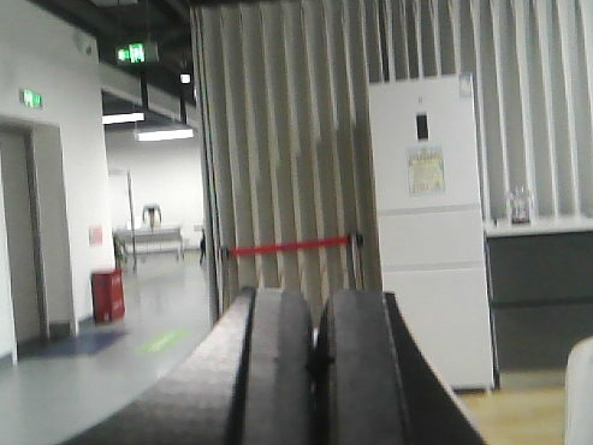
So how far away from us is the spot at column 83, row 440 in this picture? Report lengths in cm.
7.0 cm

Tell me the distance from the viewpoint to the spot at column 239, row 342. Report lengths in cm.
9.3 cm

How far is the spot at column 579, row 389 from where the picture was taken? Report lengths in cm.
107.2 cm

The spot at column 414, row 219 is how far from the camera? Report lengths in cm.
350.5 cm

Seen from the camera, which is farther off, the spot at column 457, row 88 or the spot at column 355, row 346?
The spot at column 457, row 88

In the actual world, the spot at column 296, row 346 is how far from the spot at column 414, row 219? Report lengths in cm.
348.2 cm

